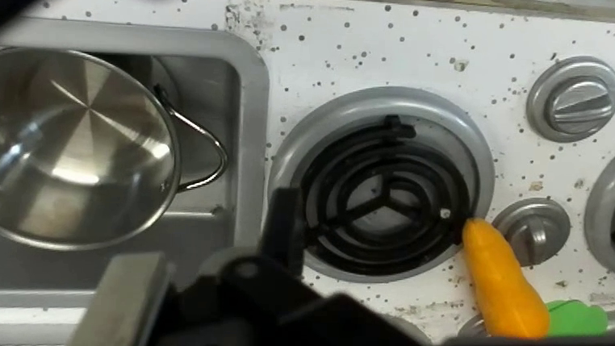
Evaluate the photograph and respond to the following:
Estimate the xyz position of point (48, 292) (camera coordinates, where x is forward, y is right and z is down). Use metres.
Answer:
(0.387, -0.158, 0.073)

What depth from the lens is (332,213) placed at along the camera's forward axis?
34.8 cm

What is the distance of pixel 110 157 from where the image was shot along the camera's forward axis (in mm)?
368

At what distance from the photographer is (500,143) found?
0.326m

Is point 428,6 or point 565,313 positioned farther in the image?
point 565,313

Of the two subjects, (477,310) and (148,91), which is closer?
(148,91)

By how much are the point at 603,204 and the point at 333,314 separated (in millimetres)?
304

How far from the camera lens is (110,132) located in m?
0.354

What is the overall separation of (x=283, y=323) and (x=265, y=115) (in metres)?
0.223

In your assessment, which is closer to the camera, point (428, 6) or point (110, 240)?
point (428, 6)

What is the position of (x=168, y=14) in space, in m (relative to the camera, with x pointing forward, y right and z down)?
(0.287, -0.066, -0.076)

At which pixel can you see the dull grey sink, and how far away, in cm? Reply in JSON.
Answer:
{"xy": [252, 120], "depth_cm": 31.2}

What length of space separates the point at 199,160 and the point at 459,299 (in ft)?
0.635

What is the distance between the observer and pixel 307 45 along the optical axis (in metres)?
0.293

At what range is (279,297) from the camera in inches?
4.08

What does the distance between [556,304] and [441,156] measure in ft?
0.512

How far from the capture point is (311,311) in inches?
3.75

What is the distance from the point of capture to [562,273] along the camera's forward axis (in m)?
0.378
